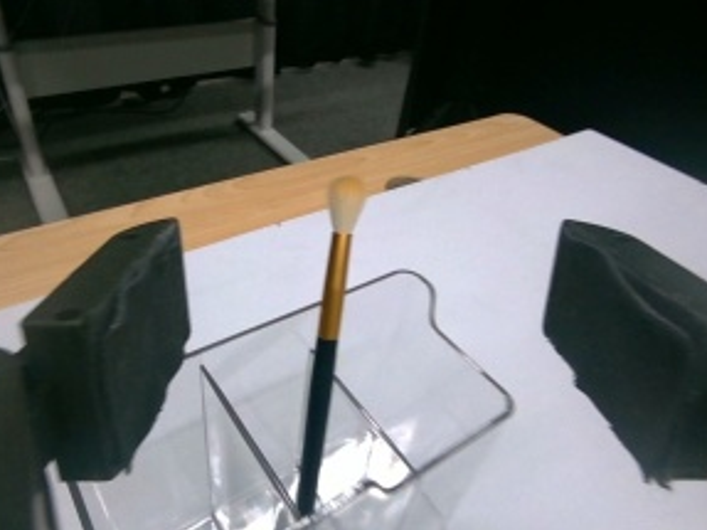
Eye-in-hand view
1. Which one's further back, point (87,506) or point (286,139)?
I'd go with point (286,139).
2. How far apart, point to point, are point (190,444) and point (338,30)? Report lengths in metres.
That's roughly 2.53 m.
3. Camera-to-point (363,119) range? Report lengths in metres.
About 2.15 m from the camera.
4. Length of the straight line joining point (286,139) and point (454,72)? Report lengths in metres.
Best guess: 0.70 m.
5. distance point (454,501) and point (87,506)
Report lengths in metres.
Just about 0.14 m.
6. How far into the scene is point (454,72), counting from the camera? Report lengths in metres.
The depth is 1.47 m.
7. What's the depth of point (454,501) in this frame? Report lengths in metres.
It's 0.20 m away.
8. What's the depth to point (190,444)? Report lengths in metres.
The depth is 0.17 m.
